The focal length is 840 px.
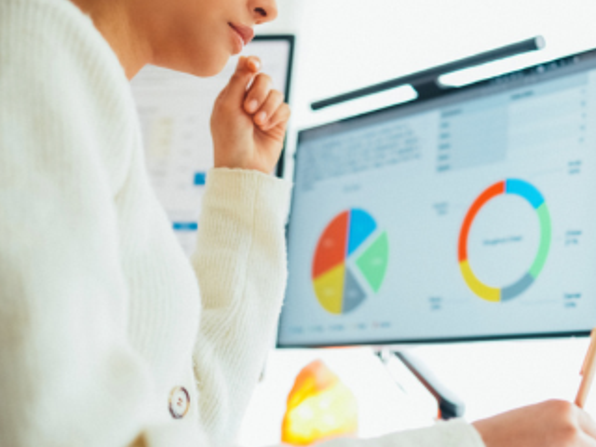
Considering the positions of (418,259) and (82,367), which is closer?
(82,367)

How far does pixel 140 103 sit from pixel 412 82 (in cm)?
97

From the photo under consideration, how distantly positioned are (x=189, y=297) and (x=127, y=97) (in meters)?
0.20

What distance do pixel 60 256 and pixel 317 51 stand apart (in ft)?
5.90

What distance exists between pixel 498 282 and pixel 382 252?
9.5 inches

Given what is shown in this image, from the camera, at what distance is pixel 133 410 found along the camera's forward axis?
1.67 feet

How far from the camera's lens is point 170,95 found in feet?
7.12

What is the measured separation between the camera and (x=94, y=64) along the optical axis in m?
0.59

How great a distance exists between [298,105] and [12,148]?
1733mm

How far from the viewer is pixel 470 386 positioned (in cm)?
162

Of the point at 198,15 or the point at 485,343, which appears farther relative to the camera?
the point at 485,343

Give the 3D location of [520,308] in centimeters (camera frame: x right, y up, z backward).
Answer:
(31, -12, -115)

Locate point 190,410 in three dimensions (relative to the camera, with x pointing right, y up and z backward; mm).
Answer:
(-100, -177, -828)

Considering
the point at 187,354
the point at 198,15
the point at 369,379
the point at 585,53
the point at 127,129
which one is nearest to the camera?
the point at 127,129

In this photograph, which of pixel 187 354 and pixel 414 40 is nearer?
pixel 187 354

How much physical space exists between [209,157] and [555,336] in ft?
3.81

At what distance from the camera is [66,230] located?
20.4 inches

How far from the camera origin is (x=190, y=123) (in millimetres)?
2123

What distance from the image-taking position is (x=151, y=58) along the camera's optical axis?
3.17 feet

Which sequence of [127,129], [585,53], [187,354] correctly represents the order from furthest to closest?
[585,53] > [187,354] > [127,129]

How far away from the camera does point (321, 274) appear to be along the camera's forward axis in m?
1.49

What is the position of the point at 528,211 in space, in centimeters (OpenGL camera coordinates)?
(33, 2, -117)

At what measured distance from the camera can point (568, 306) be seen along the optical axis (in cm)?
109
